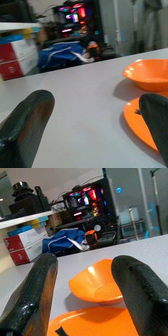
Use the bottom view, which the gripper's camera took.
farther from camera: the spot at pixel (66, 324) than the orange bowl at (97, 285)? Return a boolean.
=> False
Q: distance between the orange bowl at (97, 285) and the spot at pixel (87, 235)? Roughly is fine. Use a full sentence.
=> The actual distance between the orange bowl at (97, 285) and the spot at pixel (87, 235) is close to 474 millimetres.
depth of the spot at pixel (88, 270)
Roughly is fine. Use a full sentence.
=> The spot at pixel (88, 270) appears at a camera distance of 424 millimetres.
